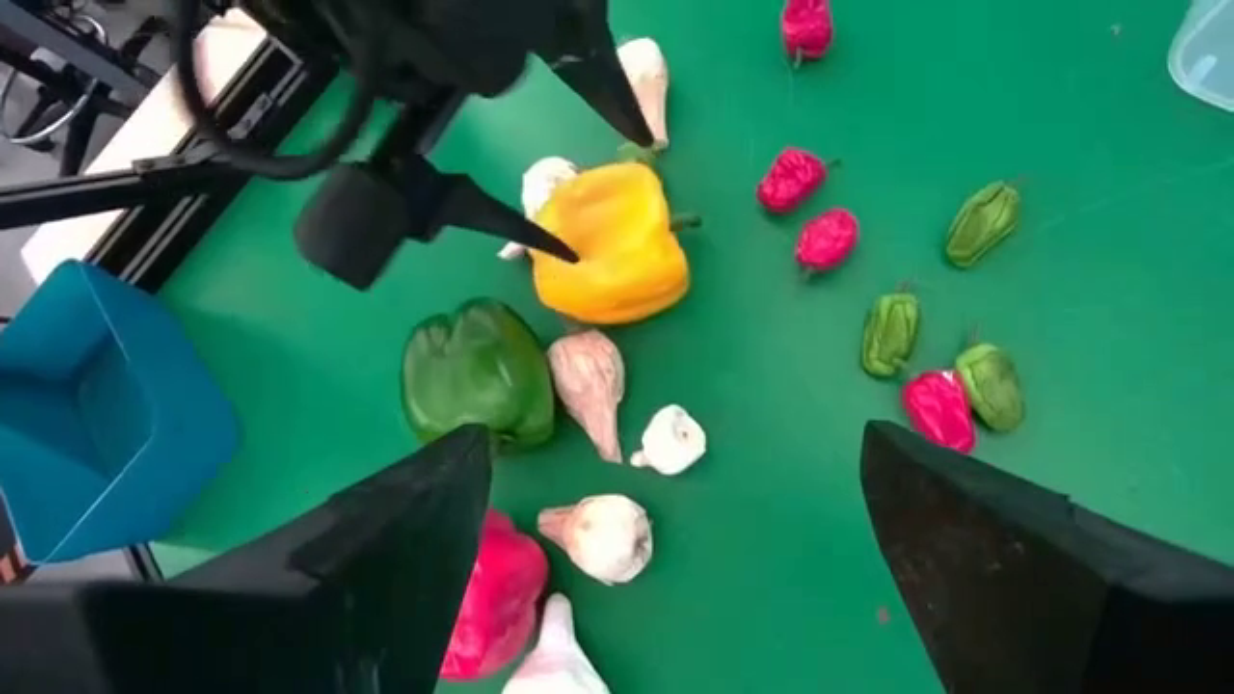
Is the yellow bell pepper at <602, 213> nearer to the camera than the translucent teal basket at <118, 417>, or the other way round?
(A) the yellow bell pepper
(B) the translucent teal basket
A
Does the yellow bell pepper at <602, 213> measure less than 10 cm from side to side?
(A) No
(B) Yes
B
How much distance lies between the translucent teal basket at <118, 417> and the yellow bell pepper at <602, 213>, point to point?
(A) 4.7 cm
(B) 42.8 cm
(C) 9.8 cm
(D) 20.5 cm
B
